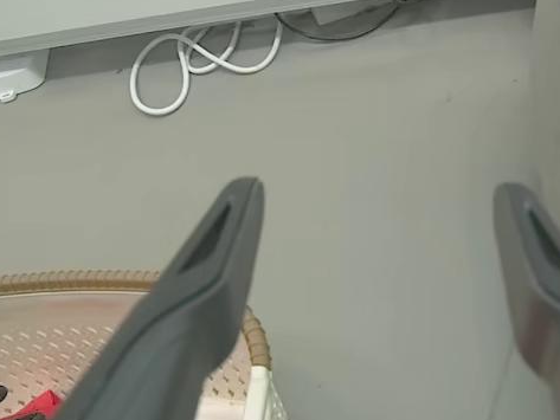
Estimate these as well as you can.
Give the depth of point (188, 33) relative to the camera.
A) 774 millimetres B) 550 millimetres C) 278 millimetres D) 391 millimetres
A)
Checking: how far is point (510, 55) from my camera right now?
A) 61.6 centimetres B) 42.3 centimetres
A)
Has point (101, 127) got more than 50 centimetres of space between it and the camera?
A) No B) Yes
B)
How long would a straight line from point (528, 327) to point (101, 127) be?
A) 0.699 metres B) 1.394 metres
A)
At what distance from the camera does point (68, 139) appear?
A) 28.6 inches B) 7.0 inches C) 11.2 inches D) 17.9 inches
A)
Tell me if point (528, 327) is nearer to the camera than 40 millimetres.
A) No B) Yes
A)
